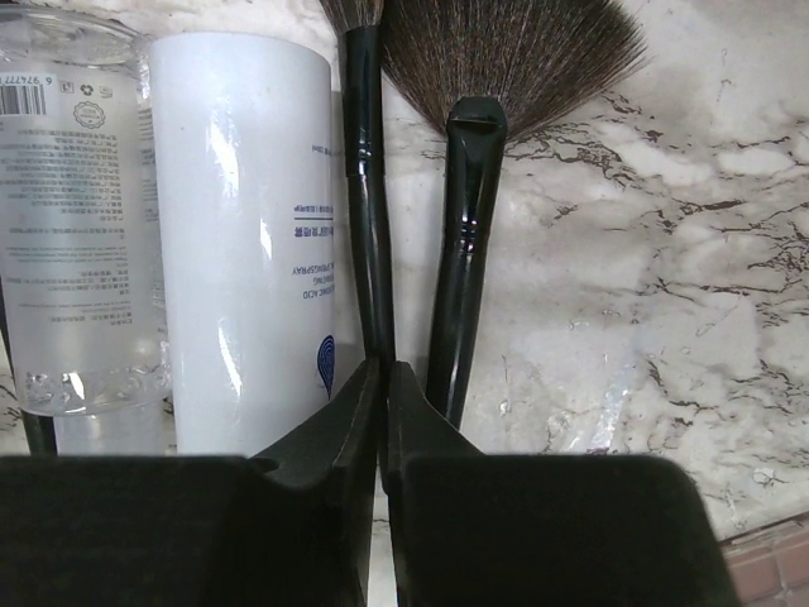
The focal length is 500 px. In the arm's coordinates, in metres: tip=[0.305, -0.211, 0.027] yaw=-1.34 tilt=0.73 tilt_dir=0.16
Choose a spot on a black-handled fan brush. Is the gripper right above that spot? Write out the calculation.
Black-handled fan brush: pixel (493, 70)
Where the gripper would land: (385, 360)
Offset right in the picture ≈ 0.032 m
Offset up in the picture ≈ 0.089 m
Picture right, in the arm's axes = (cos(yaw), sin(yaw)) = (cos(-1.34), sin(-1.34)) = (0.229, -0.973)
Picture up, in the arm's axes = (-sin(yaw), cos(yaw)) = (0.973, 0.229)
Move = offset right × picture right + offset up × picture up = 0.032 × (0.229, -0.973) + 0.089 × (0.973, 0.229) = (0.094, -0.011) m
New position = tip + move = (0.305, -0.211) + (0.094, -0.011) = (0.399, -0.222) m
Distance to move = √(0.094² + (-0.011)²) = 0.095 m
Lined up (within 0.02 m)? 0.095 ≥ 0.02, so no
